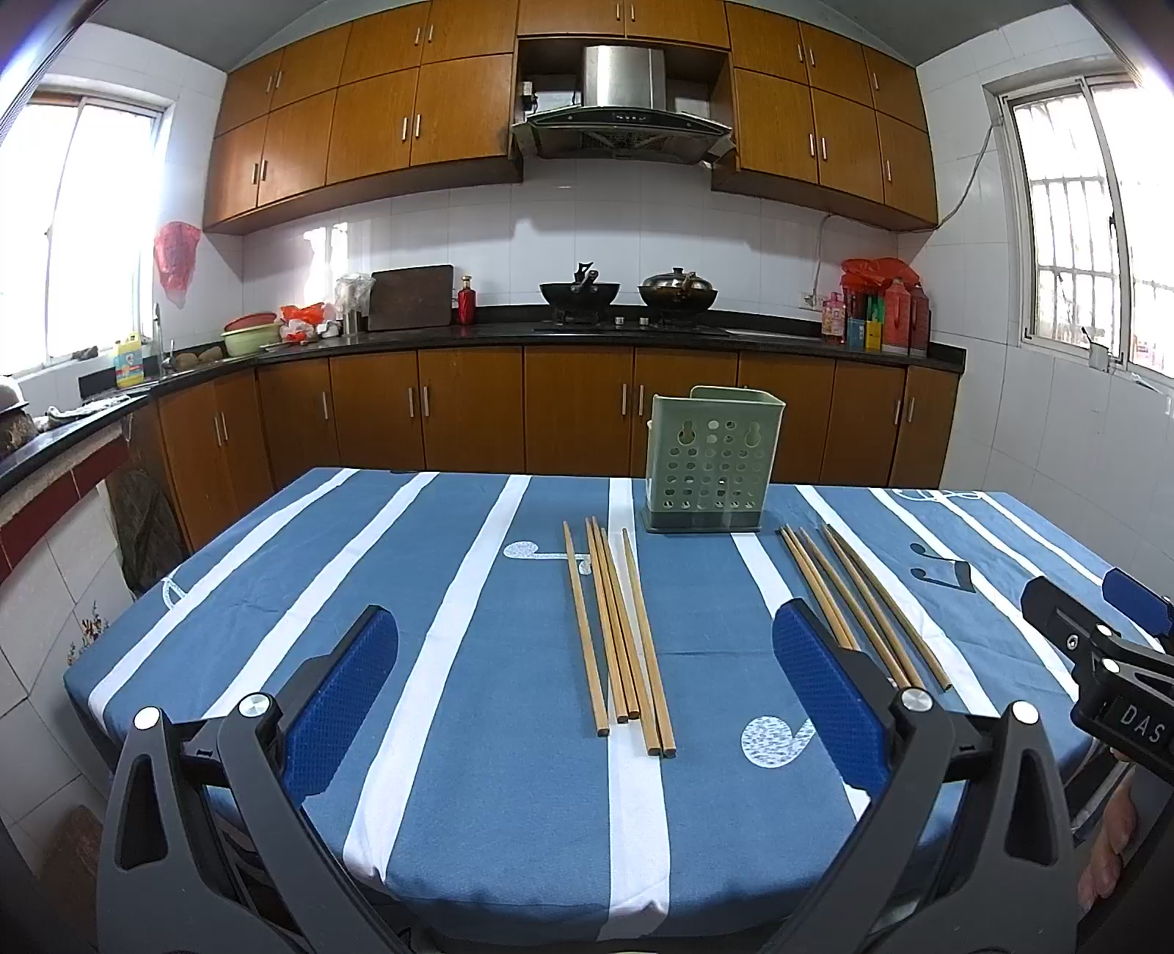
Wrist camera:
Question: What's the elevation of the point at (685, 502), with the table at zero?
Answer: Relative to the table, the height of the point at (685, 502) is 3.3 centimetres.

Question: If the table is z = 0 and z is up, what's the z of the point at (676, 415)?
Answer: The point at (676, 415) is 12.7 centimetres above the table.

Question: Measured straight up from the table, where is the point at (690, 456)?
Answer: Measured up from the table, the point at (690, 456) is at 8.5 centimetres.

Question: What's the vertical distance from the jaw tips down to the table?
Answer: The tool tip's height over the table is 14.4 centimetres.

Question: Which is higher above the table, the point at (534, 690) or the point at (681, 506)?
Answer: The one that's higher is the point at (681, 506).

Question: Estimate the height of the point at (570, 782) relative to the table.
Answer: Relative to the table, the height of the point at (570, 782) is 0.0 centimetres.

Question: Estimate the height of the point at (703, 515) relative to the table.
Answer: Relative to the table, the height of the point at (703, 515) is 1.8 centimetres.

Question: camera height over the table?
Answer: The lens's height over the table is 22.4 centimetres.

